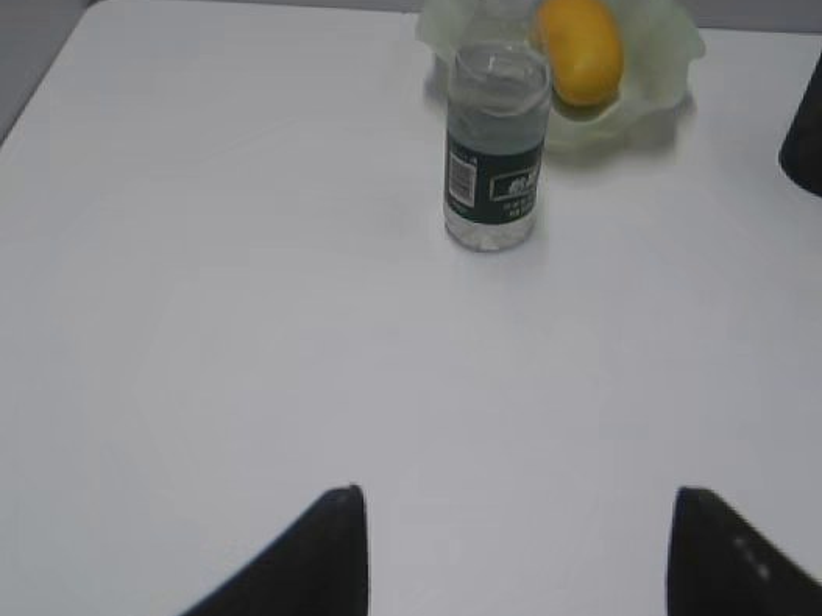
Measured from the fingertips, the bottle @ (501, 75) is 32.6 cm away.
